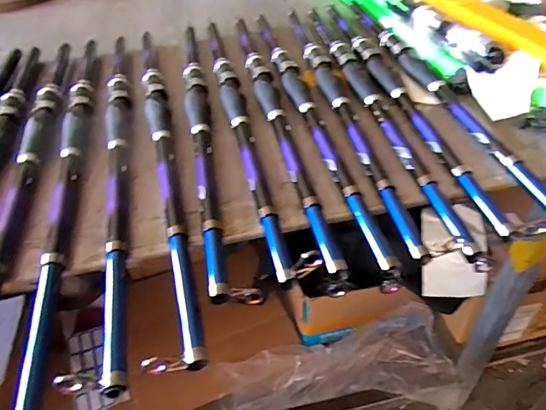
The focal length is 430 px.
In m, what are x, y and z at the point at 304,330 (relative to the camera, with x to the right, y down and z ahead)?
(0.075, 0.296, 1.021)

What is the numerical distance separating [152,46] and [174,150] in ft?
1.049

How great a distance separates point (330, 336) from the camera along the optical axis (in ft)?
3.377

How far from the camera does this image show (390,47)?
682 mm

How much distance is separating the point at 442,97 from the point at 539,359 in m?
0.948

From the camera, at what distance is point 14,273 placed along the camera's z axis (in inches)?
16.30

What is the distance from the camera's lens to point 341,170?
0.466m

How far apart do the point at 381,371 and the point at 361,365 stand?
0.164 ft

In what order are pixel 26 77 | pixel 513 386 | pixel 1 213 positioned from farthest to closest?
pixel 513 386 > pixel 26 77 > pixel 1 213

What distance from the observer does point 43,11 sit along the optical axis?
908mm

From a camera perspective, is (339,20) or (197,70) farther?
(339,20)

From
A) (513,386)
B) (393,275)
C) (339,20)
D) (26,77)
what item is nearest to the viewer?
(393,275)

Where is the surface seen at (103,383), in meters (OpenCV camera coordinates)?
(-0.124, 0.130, 0.317)

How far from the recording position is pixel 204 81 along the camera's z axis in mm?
644

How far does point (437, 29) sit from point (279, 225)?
42.4 centimetres

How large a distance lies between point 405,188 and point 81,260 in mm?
345

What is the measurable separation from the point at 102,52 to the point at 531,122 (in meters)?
0.676

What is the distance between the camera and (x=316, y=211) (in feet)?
1.405

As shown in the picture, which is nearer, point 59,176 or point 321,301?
point 59,176

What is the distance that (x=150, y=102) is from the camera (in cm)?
59.7

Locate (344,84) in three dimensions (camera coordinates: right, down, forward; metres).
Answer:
(0.100, -0.169, 0.608)

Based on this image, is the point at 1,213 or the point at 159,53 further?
the point at 159,53

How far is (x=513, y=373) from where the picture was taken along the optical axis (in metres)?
1.099
